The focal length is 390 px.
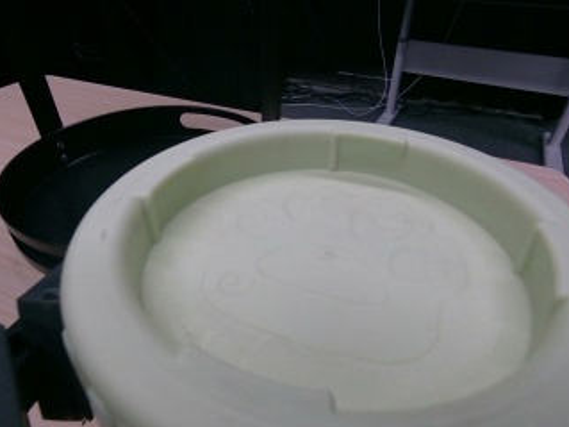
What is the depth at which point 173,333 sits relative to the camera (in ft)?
0.256

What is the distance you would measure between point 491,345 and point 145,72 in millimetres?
2029

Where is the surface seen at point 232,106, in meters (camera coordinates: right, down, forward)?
(-0.242, -0.501, 1.809)

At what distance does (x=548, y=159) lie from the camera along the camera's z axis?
1652 mm

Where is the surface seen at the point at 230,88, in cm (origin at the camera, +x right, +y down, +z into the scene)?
(-24.5, -57.0, 176.2)

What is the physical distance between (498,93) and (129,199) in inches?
91.45

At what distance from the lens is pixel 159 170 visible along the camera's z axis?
98mm

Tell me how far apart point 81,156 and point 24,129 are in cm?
13.4

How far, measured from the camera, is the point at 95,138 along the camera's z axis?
43.0 centimetres

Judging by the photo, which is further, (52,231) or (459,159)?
(52,231)

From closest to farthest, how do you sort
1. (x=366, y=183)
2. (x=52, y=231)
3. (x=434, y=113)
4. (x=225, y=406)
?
(x=225, y=406), (x=366, y=183), (x=52, y=231), (x=434, y=113)

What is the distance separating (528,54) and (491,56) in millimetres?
141

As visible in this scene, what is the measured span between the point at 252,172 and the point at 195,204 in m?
0.028

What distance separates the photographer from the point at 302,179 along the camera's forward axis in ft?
0.442

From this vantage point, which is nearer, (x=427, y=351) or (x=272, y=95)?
(x=427, y=351)

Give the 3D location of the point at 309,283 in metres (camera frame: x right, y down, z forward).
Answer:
(0.006, 0.016, 0.091)

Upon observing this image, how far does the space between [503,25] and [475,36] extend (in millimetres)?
112

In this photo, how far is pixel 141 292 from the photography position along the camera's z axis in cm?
8.3

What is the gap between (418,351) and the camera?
0.256 feet

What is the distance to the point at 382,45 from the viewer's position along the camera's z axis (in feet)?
6.408

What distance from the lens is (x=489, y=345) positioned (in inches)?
3.08

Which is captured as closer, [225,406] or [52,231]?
[225,406]

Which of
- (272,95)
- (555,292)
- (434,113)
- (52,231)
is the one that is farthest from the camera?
(434,113)
